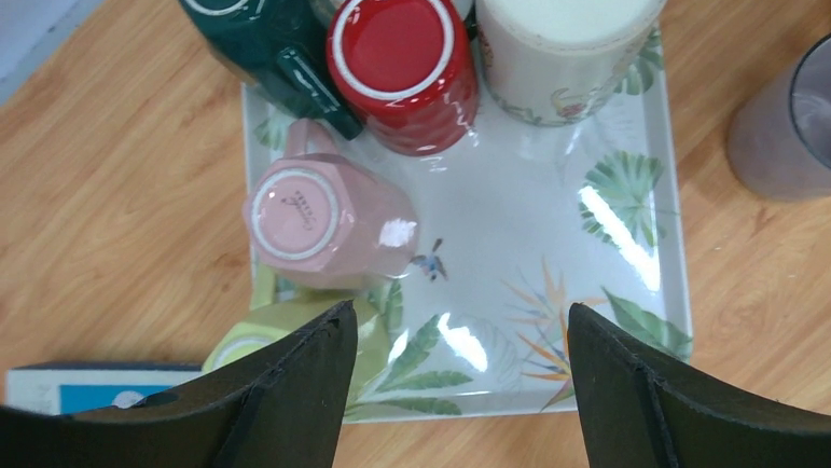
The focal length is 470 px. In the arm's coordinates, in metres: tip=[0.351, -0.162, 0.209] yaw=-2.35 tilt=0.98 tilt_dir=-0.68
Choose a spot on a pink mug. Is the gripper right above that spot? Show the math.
Pink mug: pixel (331, 221)
Where the gripper would land: (499, 304)
Offset right in the picture ≈ -0.078 m
Offset up in the picture ≈ 0.043 m
Picture right, in the arm's axes = (cos(yaw), sin(yaw)) = (cos(-2.35), sin(-2.35)) = (-0.703, -0.711)
Picture up, in the arm's axes = (-sin(yaw), cos(yaw)) = (0.711, -0.703)
Move = offset right * picture right + offset up * picture up = -0.078 * (-0.703, -0.711) + 0.043 * (0.711, -0.703) = (0.085, 0.025) m
New position = tip + move = (0.351, -0.162) + (0.085, 0.025) = (0.436, -0.137) m
Distance to move = sqrt(0.085^2 + 0.025^2) = 0.089 m
Lined up (within 0.02 m)? 0.089 >= 0.02, so no
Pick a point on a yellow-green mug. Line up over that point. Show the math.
Yellow-green mug: pixel (274, 318)
Where the gripper would land: (499, 304)
Offset right in the picture ≈ -0.115 m
Offset up in the picture ≈ -0.008 m
Picture right, in the arm's axes = (cos(yaw), sin(yaw)) = (cos(-2.35), sin(-2.35)) = (-0.703, -0.711)
Picture up, in the arm's axes = (-sin(yaw), cos(yaw)) = (0.711, -0.703)
Move = offset right * picture right + offset up * picture up = -0.115 * (-0.703, -0.711) + (-0.008) * (0.711, -0.703) = (0.075, 0.087) m
New position = tip + move = (0.351, -0.162) + (0.075, 0.087) = (0.426, -0.075) m
Distance to move = sqrt(0.075^2 + 0.087^2) = 0.115 m
Already lined up (within 0.02 m)? 0.115 >= 0.02, so no
